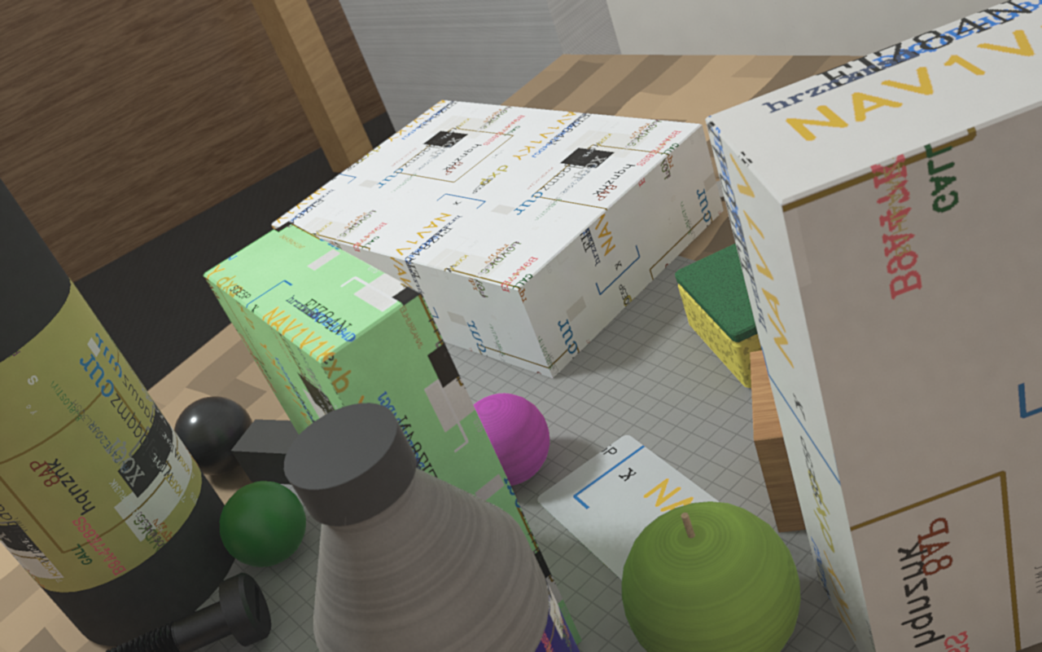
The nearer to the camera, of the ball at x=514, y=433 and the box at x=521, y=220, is the ball.
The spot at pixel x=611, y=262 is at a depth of 560 mm.
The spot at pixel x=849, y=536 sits 309 mm from the camera.
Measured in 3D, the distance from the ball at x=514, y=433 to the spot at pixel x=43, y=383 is 196 mm.
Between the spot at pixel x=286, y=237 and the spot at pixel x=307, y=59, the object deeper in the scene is the spot at pixel x=307, y=59.
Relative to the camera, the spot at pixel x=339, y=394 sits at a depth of 309 mm.
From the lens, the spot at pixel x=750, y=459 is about 457 mm away.
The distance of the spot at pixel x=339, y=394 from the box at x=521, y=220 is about 276 mm.
